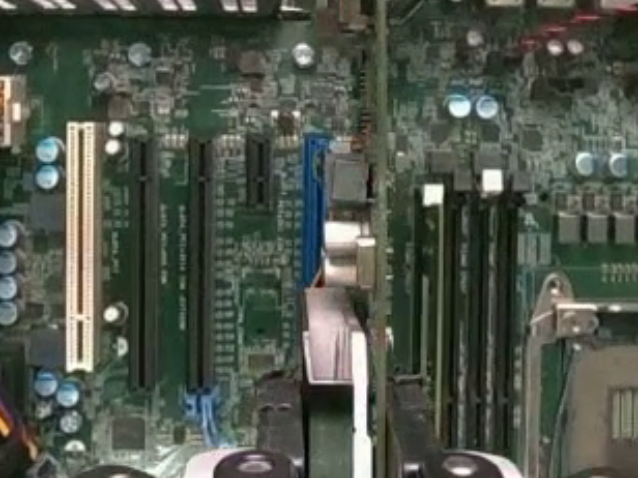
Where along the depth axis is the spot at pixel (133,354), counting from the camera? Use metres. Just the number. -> 0.289
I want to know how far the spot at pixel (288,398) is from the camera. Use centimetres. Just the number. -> 14.3
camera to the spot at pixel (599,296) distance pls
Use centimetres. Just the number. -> 30.4
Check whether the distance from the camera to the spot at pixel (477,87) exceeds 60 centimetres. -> Nope
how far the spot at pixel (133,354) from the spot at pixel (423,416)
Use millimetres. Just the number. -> 175
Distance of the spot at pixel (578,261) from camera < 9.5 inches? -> Nope
